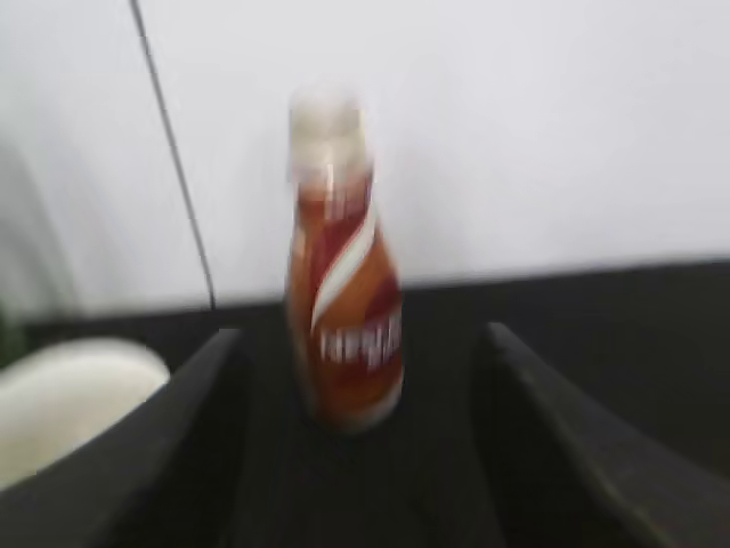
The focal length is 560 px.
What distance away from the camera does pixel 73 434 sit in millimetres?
252

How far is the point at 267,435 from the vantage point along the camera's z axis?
0.25 m

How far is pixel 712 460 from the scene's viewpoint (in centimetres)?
21.6

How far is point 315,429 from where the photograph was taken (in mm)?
247
